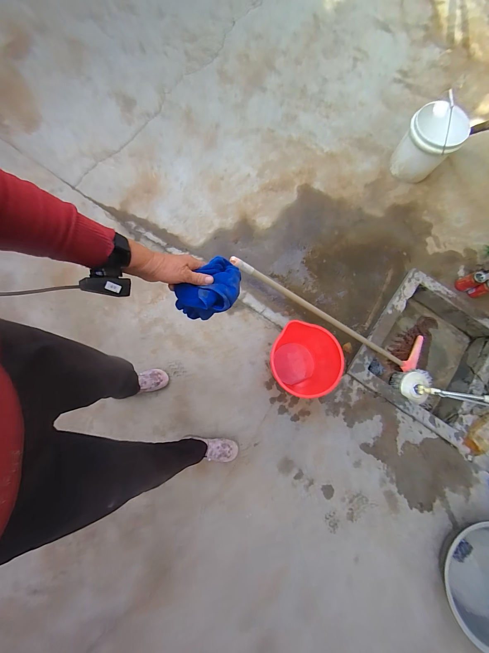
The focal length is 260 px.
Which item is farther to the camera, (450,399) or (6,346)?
(450,399)

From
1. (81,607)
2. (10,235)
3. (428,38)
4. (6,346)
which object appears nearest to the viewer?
(10,235)

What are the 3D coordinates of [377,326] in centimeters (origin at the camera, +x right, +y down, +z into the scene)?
(62.7, -0.1, 122.8)

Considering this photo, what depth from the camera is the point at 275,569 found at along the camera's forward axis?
3.377ft

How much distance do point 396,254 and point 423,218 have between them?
262mm

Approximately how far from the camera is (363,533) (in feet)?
3.452

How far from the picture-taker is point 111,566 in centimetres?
103.4

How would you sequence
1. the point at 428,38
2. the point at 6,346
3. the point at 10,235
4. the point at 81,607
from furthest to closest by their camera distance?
the point at 428,38 > the point at 81,607 > the point at 6,346 > the point at 10,235

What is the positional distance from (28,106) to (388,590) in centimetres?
288.4

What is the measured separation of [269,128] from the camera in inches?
55.41

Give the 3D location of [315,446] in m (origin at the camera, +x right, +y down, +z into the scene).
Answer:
(0.307, 0.524, 1.136)

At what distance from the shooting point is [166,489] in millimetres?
1085

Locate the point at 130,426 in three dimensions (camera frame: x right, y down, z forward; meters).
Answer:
(-0.491, 0.433, 1.126)

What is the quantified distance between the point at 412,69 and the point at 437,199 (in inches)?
30.47

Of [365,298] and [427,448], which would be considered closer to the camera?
[427,448]

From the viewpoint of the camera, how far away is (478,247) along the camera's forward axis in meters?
1.358

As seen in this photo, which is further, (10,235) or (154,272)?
(154,272)

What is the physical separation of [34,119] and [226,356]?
1.678 meters

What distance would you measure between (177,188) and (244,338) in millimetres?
888

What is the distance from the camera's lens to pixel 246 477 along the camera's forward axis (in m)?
1.095

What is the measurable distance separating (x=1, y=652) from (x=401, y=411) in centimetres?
178.1

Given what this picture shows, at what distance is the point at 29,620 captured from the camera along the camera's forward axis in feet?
3.209

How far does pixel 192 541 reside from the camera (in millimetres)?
1049
